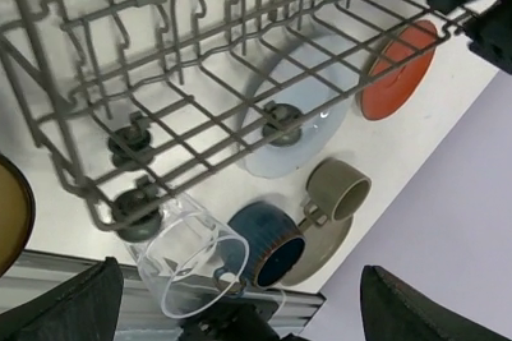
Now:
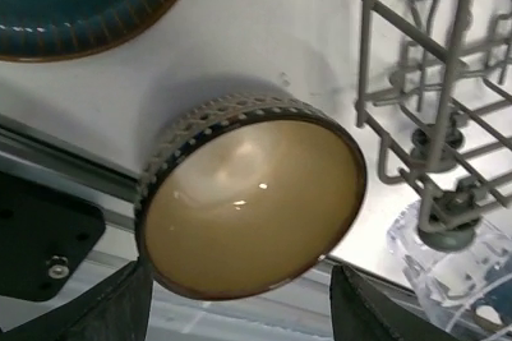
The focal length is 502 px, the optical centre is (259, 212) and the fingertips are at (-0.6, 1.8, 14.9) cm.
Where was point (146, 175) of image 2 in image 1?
out of view
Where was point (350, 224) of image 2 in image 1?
[29, 233]
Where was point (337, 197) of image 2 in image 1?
[10, 212]
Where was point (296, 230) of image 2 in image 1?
out of view
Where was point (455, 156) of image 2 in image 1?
[135, 158]
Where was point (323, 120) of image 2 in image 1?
out of view
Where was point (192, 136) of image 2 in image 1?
out of view
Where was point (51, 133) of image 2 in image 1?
out of view
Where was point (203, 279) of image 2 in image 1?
out of view
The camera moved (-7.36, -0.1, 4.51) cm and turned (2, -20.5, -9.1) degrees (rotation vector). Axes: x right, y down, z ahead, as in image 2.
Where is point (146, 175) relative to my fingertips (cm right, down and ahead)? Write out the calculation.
In image 1: out of view, so can't triangulate
Depth by eye ≈ 20.8 cm
Right of the camera = (x - centre x) * depth / focal length = (146 - 259) * 20.8 / 502 = -4.7 cm
Down from the camera = (y - centre y) * depth / focal length = (175 - 212) * 20.8 / 502 = -1.5 cm
Offset = (right, down, depth) - fingertips = (-4.7, -1.5, 20.8) - (-0.6, 1.8, 14.9) = (-4.1, -3.3, 5.9) cm
Between the fingers? no
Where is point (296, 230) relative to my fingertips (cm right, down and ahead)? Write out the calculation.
In image 1: out of view, so can't triangulate
Depth by eye ≈ 27.2 cm
Right of the camera = (x - centre x) * depth / focal length = (296 - 259) * 27.2 / 502 = 2.0 cm
Down from the camera = (y - centre y) * depth / focal length = (230 - 212) * 27.2 / 502 = 1.0 cm
Offset = (right, down, depth) - fingertips = (2.0, 1.0, 27.2) - (-0.6, 1.8, 14.9) = (2.6, -0.8, 12.3) cm
Between the fingers? no
